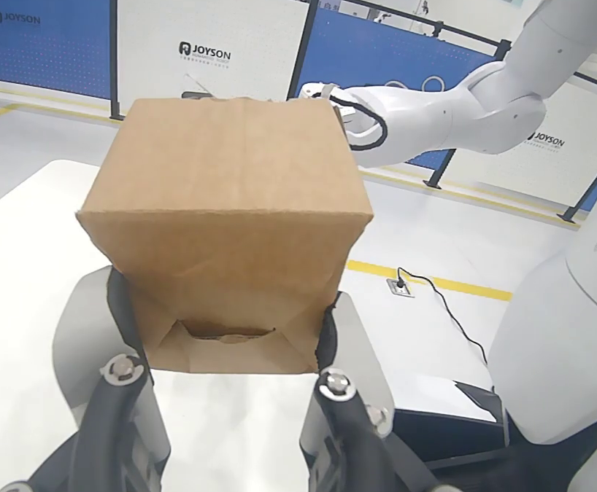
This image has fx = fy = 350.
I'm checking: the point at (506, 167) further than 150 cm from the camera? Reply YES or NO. YES
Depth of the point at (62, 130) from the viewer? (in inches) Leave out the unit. 97.3
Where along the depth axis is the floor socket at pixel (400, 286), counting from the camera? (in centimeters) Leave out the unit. 190.0
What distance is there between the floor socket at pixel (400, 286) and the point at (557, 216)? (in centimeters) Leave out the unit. 274.4
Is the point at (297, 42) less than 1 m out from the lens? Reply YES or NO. NO
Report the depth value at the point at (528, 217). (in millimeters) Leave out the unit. 3430
